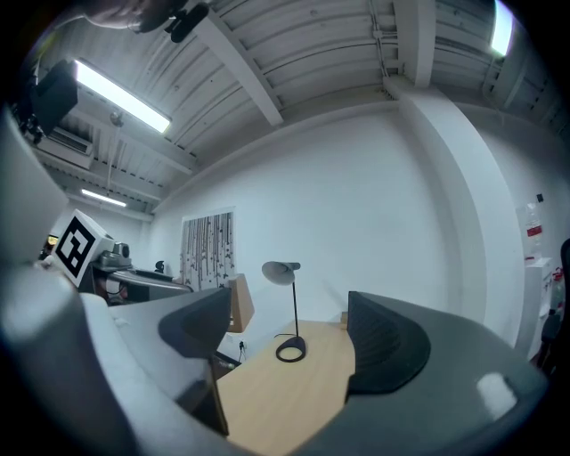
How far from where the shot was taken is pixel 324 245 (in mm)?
971

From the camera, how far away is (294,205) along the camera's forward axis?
1149mm

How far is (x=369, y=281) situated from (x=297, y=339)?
0.579 meters

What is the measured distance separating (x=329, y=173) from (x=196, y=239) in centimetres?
112.7

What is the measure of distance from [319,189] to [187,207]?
7.264 feet

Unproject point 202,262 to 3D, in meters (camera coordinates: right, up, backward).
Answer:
(-0.108, -0.047, -0.155)

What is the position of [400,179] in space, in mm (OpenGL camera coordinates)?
(860, 351, -812)

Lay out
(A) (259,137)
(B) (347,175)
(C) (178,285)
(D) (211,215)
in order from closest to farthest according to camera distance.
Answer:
1. (C) (178,285)
2. (D) (211,215)
3. (B) (347,175)
4. (A) (259,137)

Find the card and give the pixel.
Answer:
[77, 248]

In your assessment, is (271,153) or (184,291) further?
(271,153)

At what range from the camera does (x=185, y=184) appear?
2.181m

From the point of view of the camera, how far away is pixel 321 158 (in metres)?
1.129

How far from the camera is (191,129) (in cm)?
149.6

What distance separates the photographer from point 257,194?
1356 millimetres

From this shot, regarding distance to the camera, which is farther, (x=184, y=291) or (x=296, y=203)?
(x=296, y=203)

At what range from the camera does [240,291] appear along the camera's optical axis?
14.5cm

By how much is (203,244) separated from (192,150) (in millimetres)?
2704

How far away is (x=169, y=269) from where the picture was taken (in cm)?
198.2
